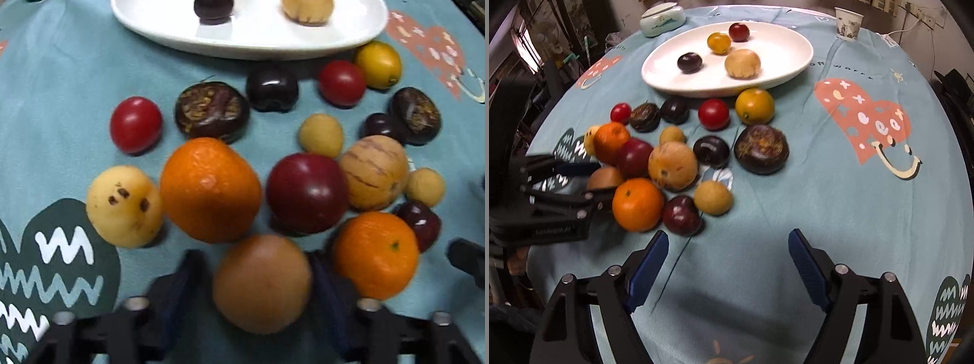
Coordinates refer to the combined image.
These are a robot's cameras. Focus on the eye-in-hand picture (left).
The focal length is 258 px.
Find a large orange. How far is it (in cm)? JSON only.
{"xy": [210, 189], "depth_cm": 9.7}
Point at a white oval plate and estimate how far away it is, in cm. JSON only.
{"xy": [357, 28], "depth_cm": 18.0}
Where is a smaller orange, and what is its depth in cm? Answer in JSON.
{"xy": [375, 253], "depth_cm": 9.7}
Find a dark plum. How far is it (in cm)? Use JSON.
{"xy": [213, 4], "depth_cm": 15.5}
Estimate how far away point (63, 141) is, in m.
0.133
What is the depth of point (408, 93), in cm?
14.9
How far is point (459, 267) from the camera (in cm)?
9.9
